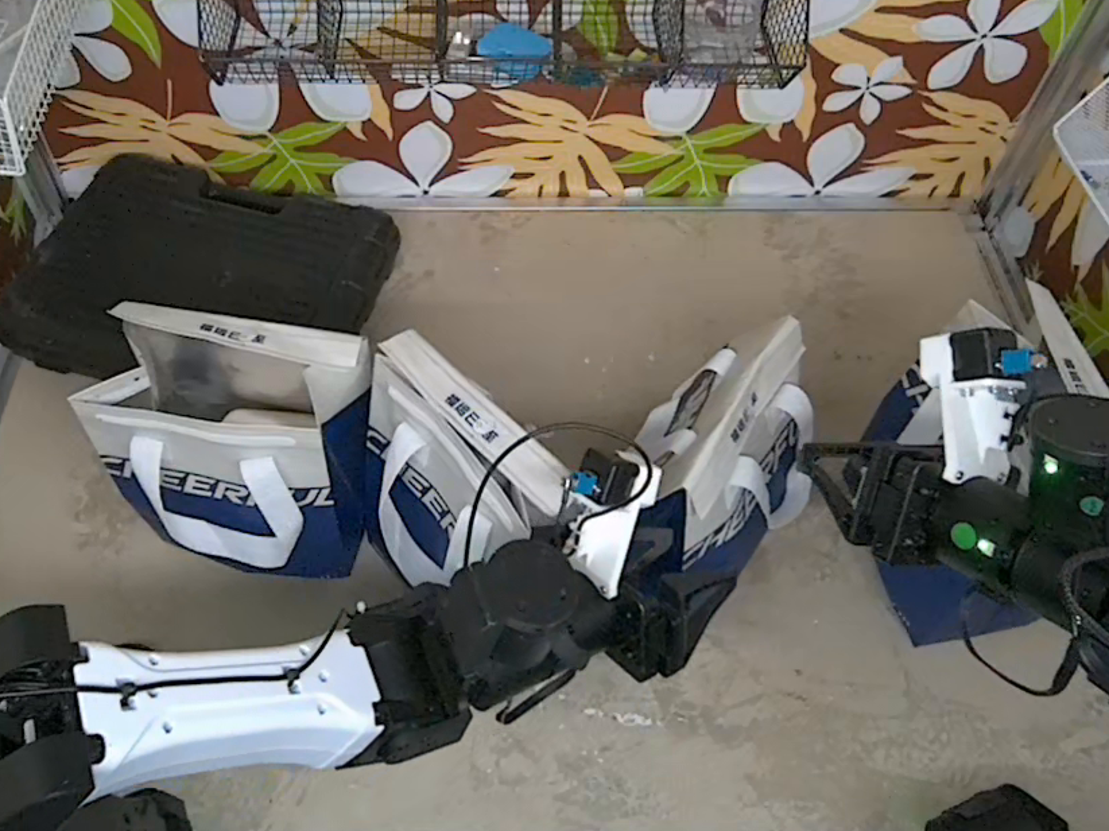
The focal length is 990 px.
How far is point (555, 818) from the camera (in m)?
0.802
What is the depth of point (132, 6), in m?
1.052
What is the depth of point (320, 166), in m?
1.230
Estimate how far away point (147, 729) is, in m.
0.463
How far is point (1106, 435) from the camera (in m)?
0.482
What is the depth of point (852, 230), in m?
1.227
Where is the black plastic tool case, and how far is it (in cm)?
(142, 235), 112.2 cm
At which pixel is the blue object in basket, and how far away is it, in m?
(512, 49), 0.961 m
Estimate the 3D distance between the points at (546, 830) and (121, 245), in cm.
74.2
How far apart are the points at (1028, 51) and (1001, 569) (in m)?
0.773
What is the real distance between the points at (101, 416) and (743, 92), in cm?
79.6
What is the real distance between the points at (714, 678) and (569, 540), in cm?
31.6
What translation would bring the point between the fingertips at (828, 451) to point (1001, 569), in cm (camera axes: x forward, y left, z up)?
-12.9, -5.1, -4.6
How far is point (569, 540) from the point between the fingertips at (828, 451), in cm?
19.1
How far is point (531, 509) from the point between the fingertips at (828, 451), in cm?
20.9
